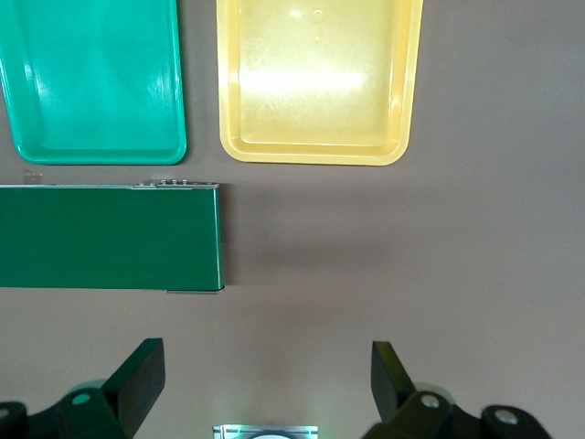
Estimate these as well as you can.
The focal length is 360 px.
The segment joining pixel (229,74) and the yellow tray seen at (315,83) has a length of 120 millimetres.
The range from the camera to pixel (106,220) is 491 millimetres.
The photo places the yellow tray seen at (315,83) at a depth of 500 millimetres.
The distance from the camera to pixel (73,196) is 483 millimetres.
Relative to the camera, pixel (229,74) sits at a depth of 483 millimetres.
Measured in 3D, the distance from pixel (189,324) to pixel (448,176) is 484 millimetres.
From the lens, pixel (241,90) is about 505 millimetres away.
The direct distance between pixel (106,220) and pixel (241,90) works out to 265 millimetres.
